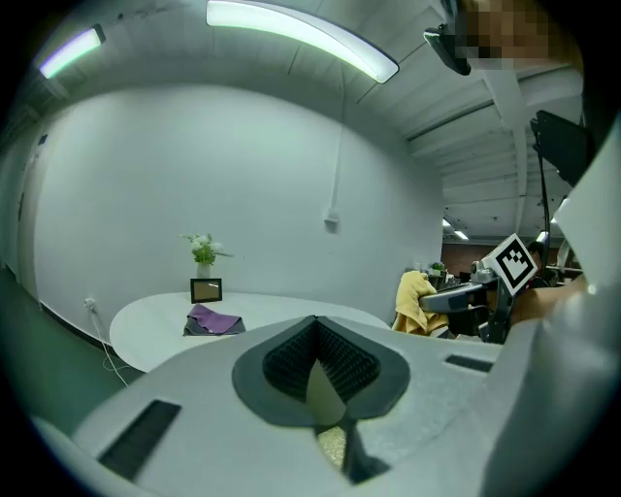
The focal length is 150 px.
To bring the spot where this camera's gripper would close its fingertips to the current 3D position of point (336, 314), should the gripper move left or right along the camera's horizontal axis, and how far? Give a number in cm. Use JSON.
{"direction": "right", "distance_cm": 12.1}

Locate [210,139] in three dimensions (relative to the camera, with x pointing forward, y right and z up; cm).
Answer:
(68.2, -64.6, 66.6)

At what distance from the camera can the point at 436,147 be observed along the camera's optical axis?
1118mm

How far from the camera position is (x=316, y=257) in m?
0.99

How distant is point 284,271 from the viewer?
0.91 metres

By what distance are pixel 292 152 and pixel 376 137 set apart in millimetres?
920

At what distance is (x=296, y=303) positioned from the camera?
837mm

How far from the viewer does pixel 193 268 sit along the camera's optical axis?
0.70m

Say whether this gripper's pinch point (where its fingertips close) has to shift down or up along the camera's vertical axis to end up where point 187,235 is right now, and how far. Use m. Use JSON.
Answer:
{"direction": "up", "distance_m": 0.110}

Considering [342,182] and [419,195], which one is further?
[419,195]

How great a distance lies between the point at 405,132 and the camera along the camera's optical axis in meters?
1.28

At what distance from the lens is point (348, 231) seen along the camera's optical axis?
108.2cm

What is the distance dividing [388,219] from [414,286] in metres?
1.20

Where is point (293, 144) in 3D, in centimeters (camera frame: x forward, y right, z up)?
(88.6, -13.6, 70.0)

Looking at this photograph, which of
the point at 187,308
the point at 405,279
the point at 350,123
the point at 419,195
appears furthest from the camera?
the point at 419,195

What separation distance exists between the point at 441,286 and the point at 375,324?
5.544ft

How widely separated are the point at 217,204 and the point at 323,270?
79.7 cm

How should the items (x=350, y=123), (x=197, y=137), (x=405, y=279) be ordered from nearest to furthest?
(x=405, y=279) → (x=197, y=137) → (x=350, y=123)

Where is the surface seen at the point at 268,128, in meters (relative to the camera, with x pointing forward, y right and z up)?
(0.813, -0.305, 0.794)

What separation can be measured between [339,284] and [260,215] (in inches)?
29.02

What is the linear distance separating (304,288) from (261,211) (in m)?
0.58

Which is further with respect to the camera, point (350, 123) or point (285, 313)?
point (350, 123)

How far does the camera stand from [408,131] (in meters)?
1.25

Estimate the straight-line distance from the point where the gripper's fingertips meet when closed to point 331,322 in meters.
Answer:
0.02

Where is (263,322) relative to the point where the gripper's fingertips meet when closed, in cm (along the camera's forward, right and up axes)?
(44.2, -21.6, -27.0)

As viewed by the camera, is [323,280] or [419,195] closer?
[323,280]

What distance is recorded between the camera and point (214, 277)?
0.75m
